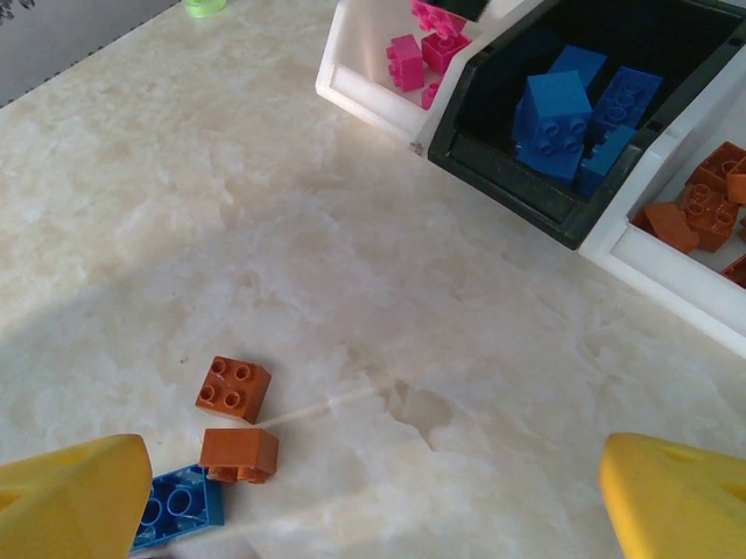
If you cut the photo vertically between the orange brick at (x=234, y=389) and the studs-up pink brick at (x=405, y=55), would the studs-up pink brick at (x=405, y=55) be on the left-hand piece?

no

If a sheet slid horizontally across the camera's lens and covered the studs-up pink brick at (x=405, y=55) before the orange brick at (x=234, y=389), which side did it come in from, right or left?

right

